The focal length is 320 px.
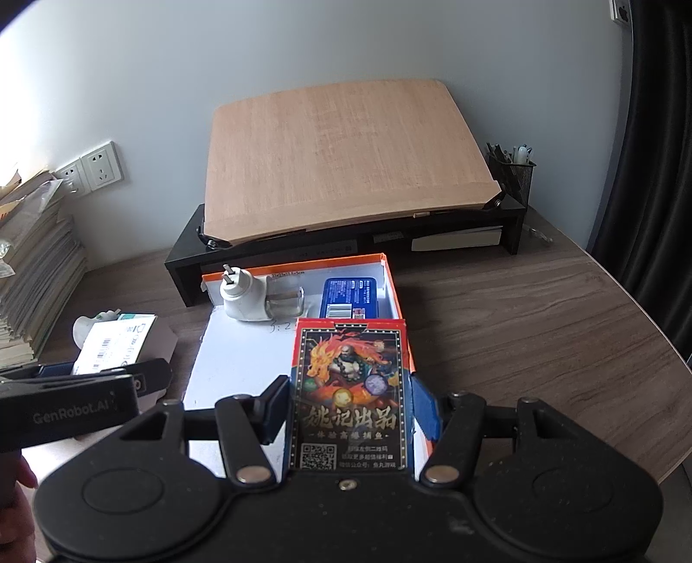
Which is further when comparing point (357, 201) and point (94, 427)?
point (357, 201)

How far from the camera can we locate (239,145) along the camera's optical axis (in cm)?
40.2

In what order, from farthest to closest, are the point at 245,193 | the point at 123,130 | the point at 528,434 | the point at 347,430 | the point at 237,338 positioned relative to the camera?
the point at 123,130, the point at 245,193, the point at 237,338, the point at 347,430, the point at 528,434

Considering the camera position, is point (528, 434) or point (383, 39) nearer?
point (528, 434)

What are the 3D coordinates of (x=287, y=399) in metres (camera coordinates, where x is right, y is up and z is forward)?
(-0.024, -0.038, 0.125)

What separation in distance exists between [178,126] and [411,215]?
0.421 meters

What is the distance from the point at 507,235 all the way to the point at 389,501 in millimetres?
456

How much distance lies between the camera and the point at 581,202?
0.625 m

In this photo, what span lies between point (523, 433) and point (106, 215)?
719mm

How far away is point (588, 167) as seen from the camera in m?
0.566

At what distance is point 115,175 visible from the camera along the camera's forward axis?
45.4 centimetres

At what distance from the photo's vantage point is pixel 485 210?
0.370 metres

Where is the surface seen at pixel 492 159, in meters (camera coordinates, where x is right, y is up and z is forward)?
(0.257, 0.257, 0.492)

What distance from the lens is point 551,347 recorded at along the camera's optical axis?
0.296 metres

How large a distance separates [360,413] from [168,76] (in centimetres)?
57.8

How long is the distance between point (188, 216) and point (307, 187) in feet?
0.969

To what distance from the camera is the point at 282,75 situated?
414mm

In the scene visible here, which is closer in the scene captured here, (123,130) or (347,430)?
(347,430)

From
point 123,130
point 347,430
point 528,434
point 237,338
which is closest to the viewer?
point 528,434

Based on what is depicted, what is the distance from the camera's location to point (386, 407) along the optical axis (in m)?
0.126

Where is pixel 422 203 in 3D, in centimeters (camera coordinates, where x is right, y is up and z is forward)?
(8.6, 11.6, 35.7)

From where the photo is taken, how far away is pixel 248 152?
0.397m

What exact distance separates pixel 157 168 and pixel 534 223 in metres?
0.682
